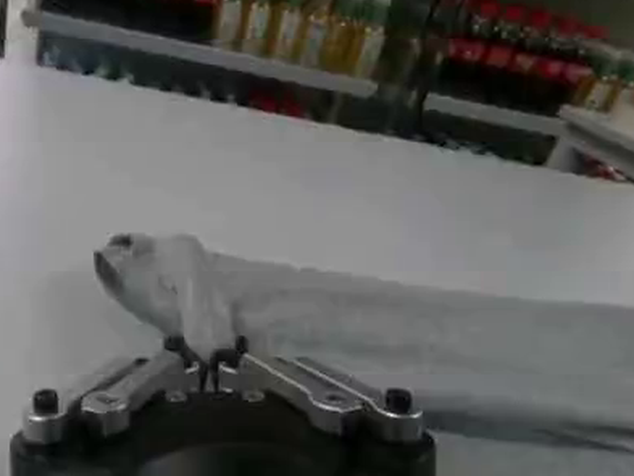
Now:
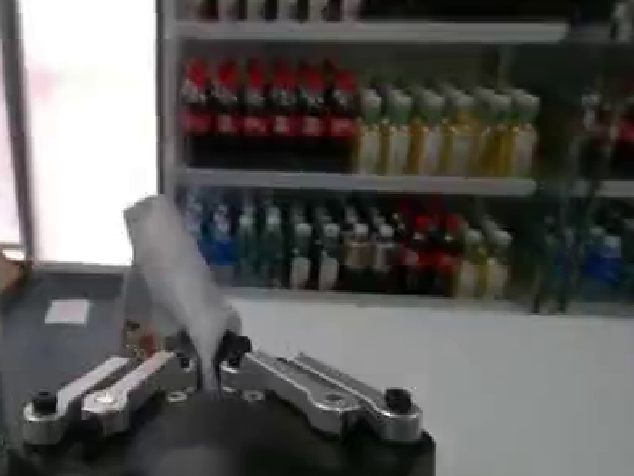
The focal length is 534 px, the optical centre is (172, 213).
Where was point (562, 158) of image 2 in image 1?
[399, 66]
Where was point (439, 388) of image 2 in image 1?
[171, 135]
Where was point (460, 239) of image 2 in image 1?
hidden
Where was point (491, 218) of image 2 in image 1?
[334, 121]
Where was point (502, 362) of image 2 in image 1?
[249, 134]
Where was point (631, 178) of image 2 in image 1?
[455, 96]
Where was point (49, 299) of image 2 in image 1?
out of view
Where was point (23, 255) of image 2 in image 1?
out of view
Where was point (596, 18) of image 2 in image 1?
out of view
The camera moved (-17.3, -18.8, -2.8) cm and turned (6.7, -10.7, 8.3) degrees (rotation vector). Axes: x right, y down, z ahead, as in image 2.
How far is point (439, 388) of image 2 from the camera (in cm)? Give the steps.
Same point in image 1: (171, 135)
Lens distortion: small
Corrected for the turn = (171, 135) rotated by (-6.7, 10.7, -8.3) degrees = (264, 191)
Disparity in y = 191 - 388 = -197 px
Pixels from centre = 191 - 213 = -22 px
Depth = (focal length · move down - pixels from centre · move ahead) / disparity = (534 · (-18.8) - (-22) · (-2.8)) / (-197) = (-10039.2 - 61.6) / (-197) = -10100.8 / (-197) = 51.3 cm
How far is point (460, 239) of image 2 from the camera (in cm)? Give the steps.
Same point in image 1: hidden, so can't triangulate
Depth ≈ 136.8 cm
